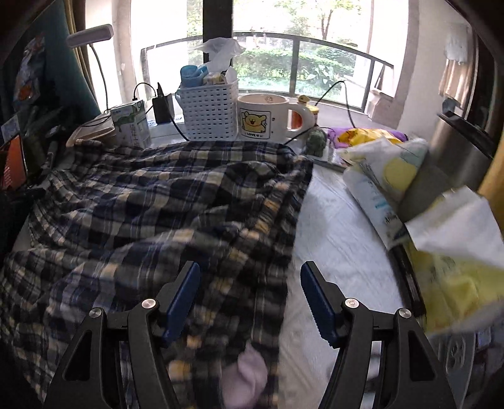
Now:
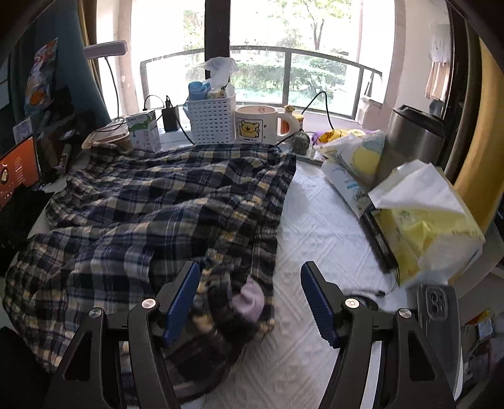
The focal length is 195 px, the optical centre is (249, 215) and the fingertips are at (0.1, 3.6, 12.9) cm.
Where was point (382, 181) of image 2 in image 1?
[423, 208]
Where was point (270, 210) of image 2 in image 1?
[279, 241]
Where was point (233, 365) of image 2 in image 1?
out of view
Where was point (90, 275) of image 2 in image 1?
[61, 319]
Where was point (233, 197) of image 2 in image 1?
[230, 226]
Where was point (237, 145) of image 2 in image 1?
[239, 143]
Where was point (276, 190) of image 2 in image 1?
[288, 209]
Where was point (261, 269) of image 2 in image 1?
[265, 330]
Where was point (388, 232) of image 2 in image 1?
[419, 268]
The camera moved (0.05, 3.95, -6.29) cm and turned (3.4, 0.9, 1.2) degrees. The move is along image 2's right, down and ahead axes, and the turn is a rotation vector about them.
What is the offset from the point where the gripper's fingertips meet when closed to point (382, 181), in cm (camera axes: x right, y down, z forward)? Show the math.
Match in image 1: (423, 208)
Lens distortion: too large to triangulate
Depth by eye ≈ 23.2 cm
Right of the camera ≈ 19.2 cm
Down from the camera ≈ -5.0 cm
From the fingertips = (right, down, depth) - fingertips = (19.2, -5.0, 23.2) - (0.1, 3.6, 12.9) = (19.1, -8.6, 10.3) cm
Between the fingers? no
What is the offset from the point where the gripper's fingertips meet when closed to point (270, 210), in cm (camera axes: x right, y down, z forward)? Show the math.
Match in image 1: (279, 241)
Lens distortion: small
Without the rotation = (279, 241) rotated by (-3.4, -0.9, -1.2) degrees = (277, 252)
Shift in y = 252 - 210 = 42 px
Pixels from centre = 252 - 215 = 37 px
Depth = (focal length · move down - pixels from centre · move ahead) / shift = (195 · 3.95 - 37 · (-6.29)) / 42 = (770.25 - (-232.73)) / 42 = 1002.98 / 42 = 23.9 cm
Right of the camera = (x - centre x) · depth / focal length = (270 - 249) · 23.9 / 195 = 2.6 cm
Down from the camera = (y - centre y) · depth / focal length = (210 - 215) · 23.9 / 195 = -0.6 cm
From the fingertips = (right, down, depth) - fingertips = (2.6, -0.6, 23.9) - (0.1, 3.6, 12.9) = (2.5, -4.2, 11.0) cm
Between the fingers? no
